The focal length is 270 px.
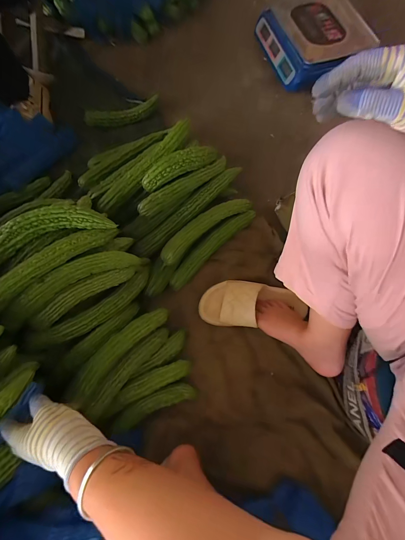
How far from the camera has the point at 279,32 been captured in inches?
29.82

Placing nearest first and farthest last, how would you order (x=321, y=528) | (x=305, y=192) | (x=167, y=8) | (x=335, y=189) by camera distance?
(x=335, y=189) < (x=305, y=192) < (x=321, y=528) < (x=167, y=8)

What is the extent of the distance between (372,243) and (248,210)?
0.373 m

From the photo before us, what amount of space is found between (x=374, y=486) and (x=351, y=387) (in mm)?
215

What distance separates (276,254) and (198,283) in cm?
20.9

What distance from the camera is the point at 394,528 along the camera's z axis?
0.264 meters

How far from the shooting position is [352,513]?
316mm

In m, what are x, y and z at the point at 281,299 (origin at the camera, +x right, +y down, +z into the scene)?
(0.186, 0.070, 0.627)

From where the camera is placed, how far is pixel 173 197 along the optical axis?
1.989 ft

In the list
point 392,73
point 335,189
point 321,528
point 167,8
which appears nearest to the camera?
point 392,73

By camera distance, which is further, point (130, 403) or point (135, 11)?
point (135, 11)

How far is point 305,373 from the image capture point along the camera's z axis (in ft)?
1.943

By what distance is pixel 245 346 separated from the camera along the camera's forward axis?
61.4cm

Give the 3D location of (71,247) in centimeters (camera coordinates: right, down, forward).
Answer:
(-23.7, -4.1, 48.3)

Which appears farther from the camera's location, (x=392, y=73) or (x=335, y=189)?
(x=335, y=189)

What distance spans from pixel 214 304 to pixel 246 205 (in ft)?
0.847

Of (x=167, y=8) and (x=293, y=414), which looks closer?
(x=293, y=414)

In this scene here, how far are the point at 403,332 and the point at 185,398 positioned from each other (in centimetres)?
41.5

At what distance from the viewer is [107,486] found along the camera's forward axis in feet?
0.788

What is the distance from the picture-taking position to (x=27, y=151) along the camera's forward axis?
27.91 inches

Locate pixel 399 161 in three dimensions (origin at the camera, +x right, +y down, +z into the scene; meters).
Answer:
(0.214, -0.117, 0.289)

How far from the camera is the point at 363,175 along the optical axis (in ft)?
0.989

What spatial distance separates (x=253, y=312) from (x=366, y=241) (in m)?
0.292
